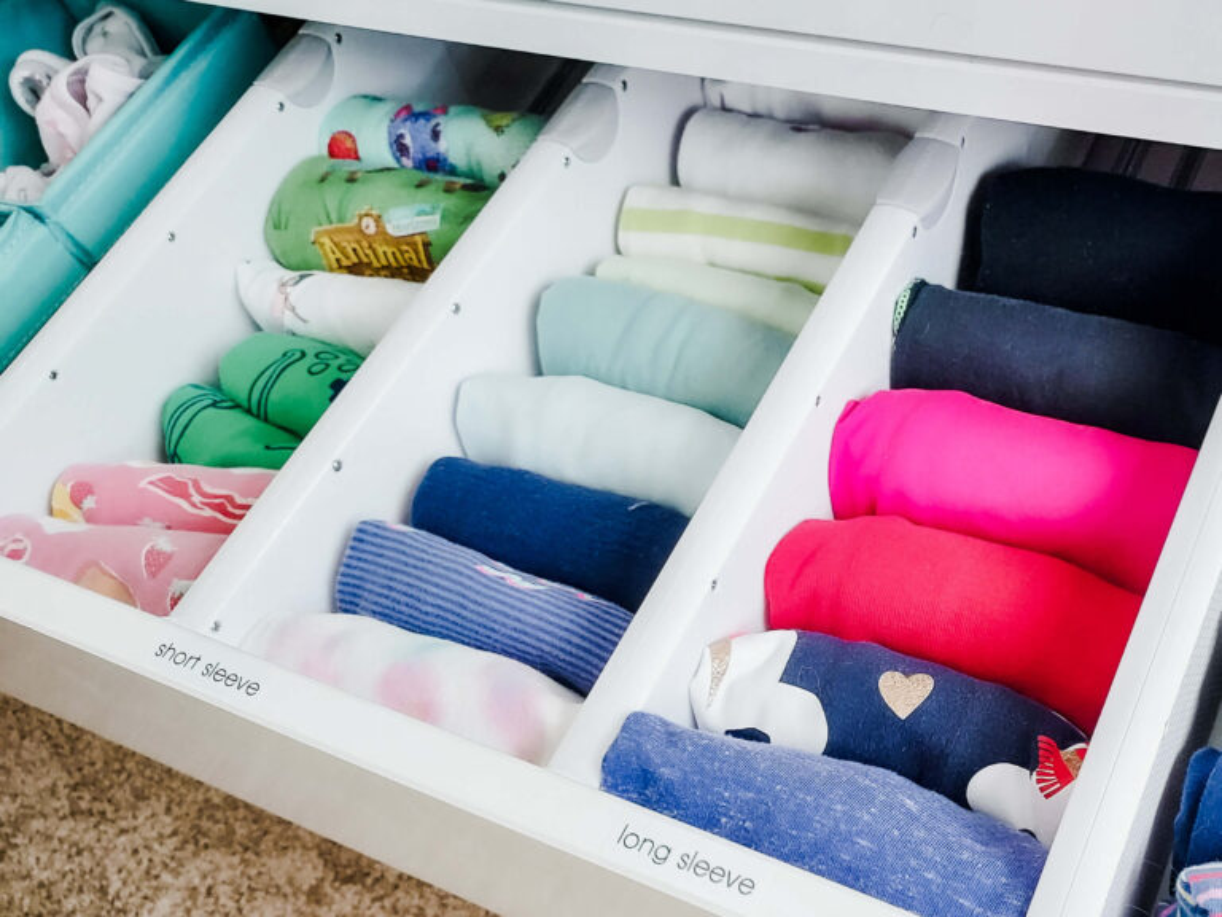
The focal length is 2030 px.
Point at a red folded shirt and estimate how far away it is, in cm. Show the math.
Location: (955, 605)
Endpoints: (770, 558), (1124, 650)
Size in the image = √((1124 - 770)² + (650 - 558)²) = 366 px
True size ≈ 15.9 cm
Distance from the camera = focal length × true size / size in the image = 2030 × 15.9 / 366 = 88.2 cm
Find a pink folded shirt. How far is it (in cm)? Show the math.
Location: (1011, 478)
Endpoints: (832, 440), (1173, 513)
Size in the image = √((1173 - 832)² + (513 - 440)²) = 349 px
True size ≈ 15.7 cm
Distance from the camera = focal length × true size / size in the image = 2030 × 15.7 / 349 = 91.3 cm
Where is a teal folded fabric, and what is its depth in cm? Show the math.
Location: (592, 438)
Endpoints: (459, 409), (723, 460)
Size in the image = √((723 - 459)² + (460 - 409)²) = 269 px
True size ≈ 13.2 cm
Distance from the camera = focal length × true size / size in the image = 2030 × 13.2 / 269 = 99.6 cm
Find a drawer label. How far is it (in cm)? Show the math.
Location: (681, 860)
Endpoints: (619, 835), (754, 889)
Size in the image = √((754 - 619)² + (889 - 835)²) = 145 px
True size ≈ 5.3 cm
Distance from the camera = focal length × true size / size in the image = 2030 × 5.3 / 145 = 74.2 cm
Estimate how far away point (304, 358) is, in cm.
109.0
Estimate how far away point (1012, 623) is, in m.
0.87
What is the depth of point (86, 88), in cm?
119.5
